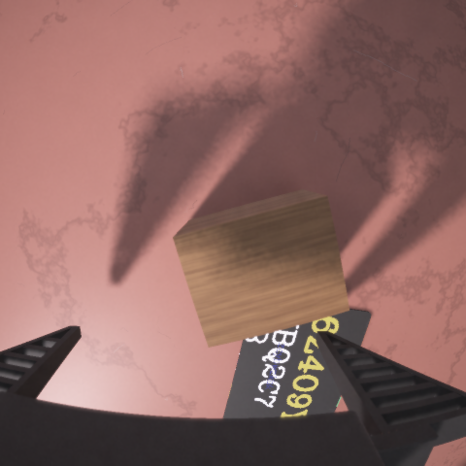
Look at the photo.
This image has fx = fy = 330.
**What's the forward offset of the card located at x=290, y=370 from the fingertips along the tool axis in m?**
0.013 m.

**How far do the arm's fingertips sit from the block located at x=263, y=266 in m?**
0.046 m.

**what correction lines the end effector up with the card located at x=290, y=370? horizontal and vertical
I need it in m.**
Right 0.041 m / down 0.024 m.

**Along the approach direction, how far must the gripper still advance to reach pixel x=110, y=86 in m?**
0.016 m.

